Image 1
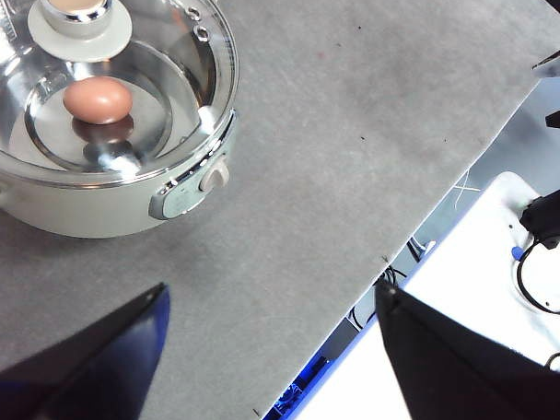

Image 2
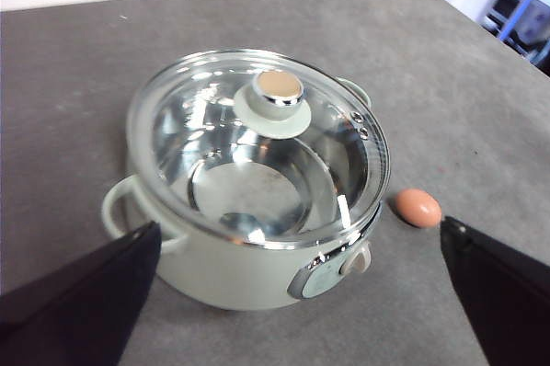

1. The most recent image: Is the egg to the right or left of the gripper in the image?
right
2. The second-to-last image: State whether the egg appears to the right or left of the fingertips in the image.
left
